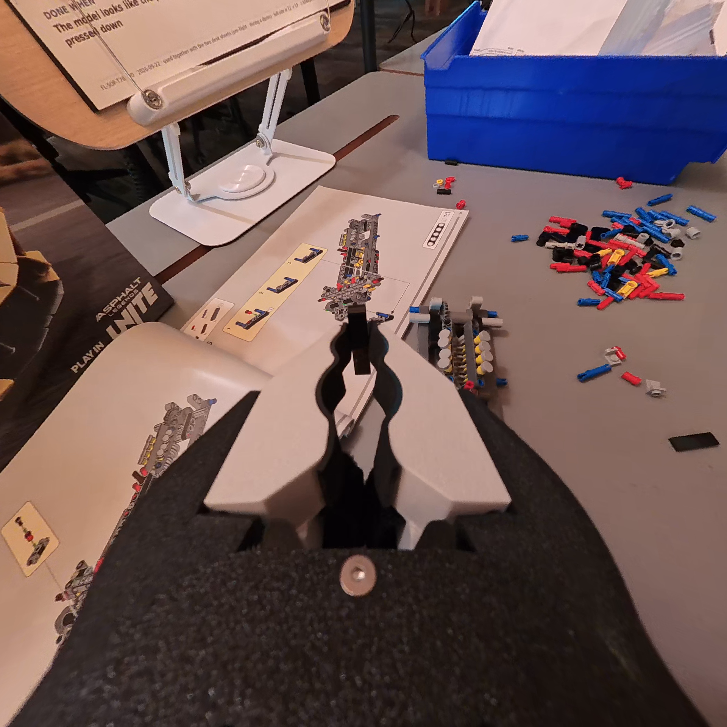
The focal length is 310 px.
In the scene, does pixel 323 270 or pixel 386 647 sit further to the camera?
pixel 323 270

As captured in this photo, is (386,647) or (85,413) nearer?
(386,647)

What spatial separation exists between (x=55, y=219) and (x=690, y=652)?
439 mm

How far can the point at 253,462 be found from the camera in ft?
0.240

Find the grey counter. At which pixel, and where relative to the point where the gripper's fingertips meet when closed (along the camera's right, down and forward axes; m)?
(590,452), offset (0.143, 0.071, 0.040)

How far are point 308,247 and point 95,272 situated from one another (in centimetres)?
18.3

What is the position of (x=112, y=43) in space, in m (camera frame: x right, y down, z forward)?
(-0.180, -0.230, 0.219)

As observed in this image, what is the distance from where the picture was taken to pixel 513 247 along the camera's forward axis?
298 mm

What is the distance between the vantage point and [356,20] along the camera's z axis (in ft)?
11.416

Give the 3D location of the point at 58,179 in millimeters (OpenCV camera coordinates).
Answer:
(-206, -125, 206)

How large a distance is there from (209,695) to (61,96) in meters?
0.345

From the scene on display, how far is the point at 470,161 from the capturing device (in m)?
0.382

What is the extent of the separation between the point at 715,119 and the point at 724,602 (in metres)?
0.372

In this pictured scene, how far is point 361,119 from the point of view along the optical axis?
48.8 cm

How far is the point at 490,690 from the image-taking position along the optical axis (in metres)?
0.039

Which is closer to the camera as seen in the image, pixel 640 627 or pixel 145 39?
pixel 640 627

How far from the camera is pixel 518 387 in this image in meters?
0.221

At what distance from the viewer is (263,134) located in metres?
0.426
